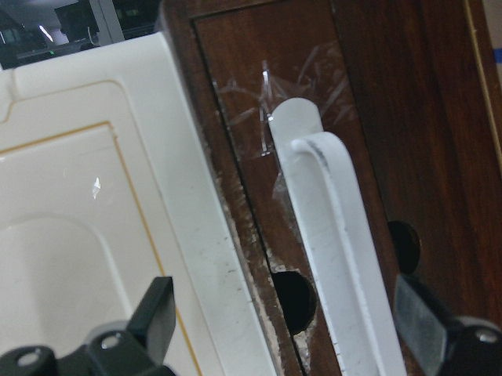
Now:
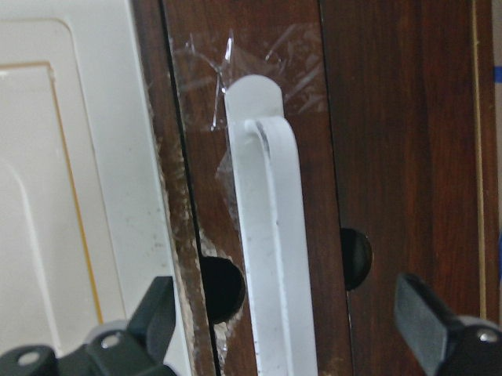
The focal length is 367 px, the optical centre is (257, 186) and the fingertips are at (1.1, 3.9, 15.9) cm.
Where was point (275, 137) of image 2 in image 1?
[330, 151]
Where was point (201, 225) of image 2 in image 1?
[267, 245]
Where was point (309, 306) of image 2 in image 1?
[385, 299]
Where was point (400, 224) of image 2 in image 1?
[438, 208]
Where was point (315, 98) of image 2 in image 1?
[346, 108]
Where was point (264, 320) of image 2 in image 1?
[340, 321]
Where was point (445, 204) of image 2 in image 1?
[474, 182]
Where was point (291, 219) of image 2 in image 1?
[356, 223]
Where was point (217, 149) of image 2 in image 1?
[270, 172]
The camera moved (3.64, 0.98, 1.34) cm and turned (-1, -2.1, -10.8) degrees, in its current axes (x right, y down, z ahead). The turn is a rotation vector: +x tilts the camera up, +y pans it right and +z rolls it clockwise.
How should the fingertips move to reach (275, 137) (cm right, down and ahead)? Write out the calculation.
Match in image 1: (330, 151)
Lens distortion: small
Without the rotation = (330, 151) rotated by (1, 2.1, 10.8) degrees = (350, 160)
Disparity in x = 350 - 275 = 75 px
Pixels from centre = 350 - 257 = 93 px
Depth = (focal length * move right - pixels from centre * move ahead) / disparity = (367 * 3.64 - 93 * 1.34) / 75 = (1335.88 - 124.62) / 75 = 1211.26 / 75 = 16.2 cm
Right of the camera = (x - centre x) * depth / focal length = (275 - 257) * 16.2 / 367 = 0.8 cm
Down from the camera = (y - centre y) * depth / focal length = (137 - 186) * 16.2 / 367 = -2.2 cm
Offset = (right, down, depth) - fingertips = (0.8, -2.2, 16.2) - (1.1, 3.9, 15.9) = (-0.3, -6.1, 0.3) cm
Would closing now pinch that exact spot? no
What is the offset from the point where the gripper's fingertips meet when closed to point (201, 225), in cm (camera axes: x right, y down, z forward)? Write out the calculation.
Match in image 1: (267, 245)
Lens distortion: small
Without the rotation = (267, 245) rotated by (1, 2.1, 10.8) degrees = (270, 241)
Disparity in x = 270 - 201 = 69 px
Pixels from centre = 270 - 257 = 13 px
Depth = (focal length * move right - pixels from centre * move ahead) / disparity = (367 * 3.64 - 13 * 1.34) / 69 = (1335.88 - 17.42) / 69 = 1318.46 / 69 = 19.1 cm
Right of the camera = (x - centre x) * depth / focal length = (201 - 257) * 19.1 / 367 = -2.9 cm
Down from the camera = (y - centre y) * depth / focal length = (225 - 186) * 19.1 / 367 = 2.0 cm
Offset = (right, down, depth) - fingertips = (-2.9, 2.0, 19.1) - (1.1, 3.9, 15.9) = (-4.0, -1.9, 3.2) cm
Would closing now pinch that exact spot? no
